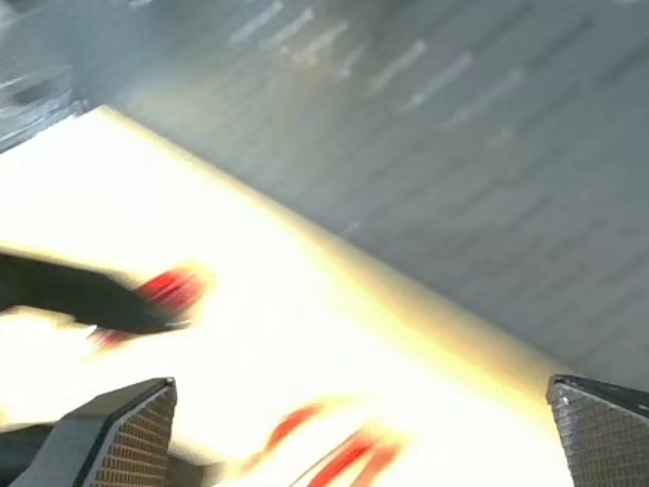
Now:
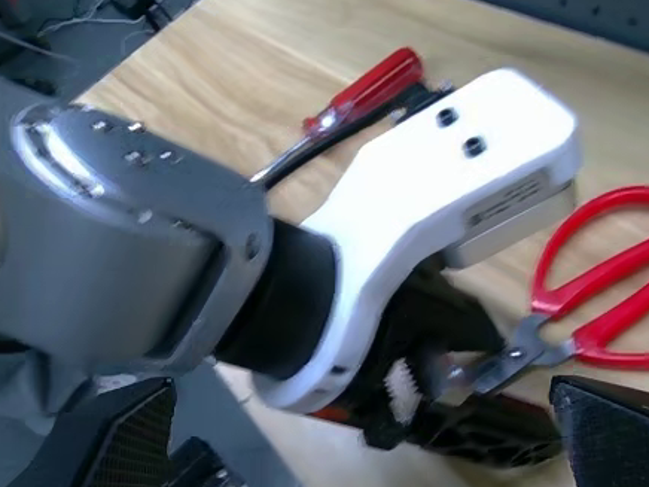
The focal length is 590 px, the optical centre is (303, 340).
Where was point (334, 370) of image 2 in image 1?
out of view
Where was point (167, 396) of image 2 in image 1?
on the gripper
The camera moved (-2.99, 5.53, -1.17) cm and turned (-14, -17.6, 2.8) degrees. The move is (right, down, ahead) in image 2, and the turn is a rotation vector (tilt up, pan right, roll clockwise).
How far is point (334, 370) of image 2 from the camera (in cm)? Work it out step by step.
Same point in image 1: out of view, so can't triangulate
Estimated depth ≈ 16.4 cm
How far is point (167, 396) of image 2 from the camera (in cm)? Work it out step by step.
Same point in image 1: it moves with the camera, so can't triangulate
Estimated depth ≈ 9.9 cm
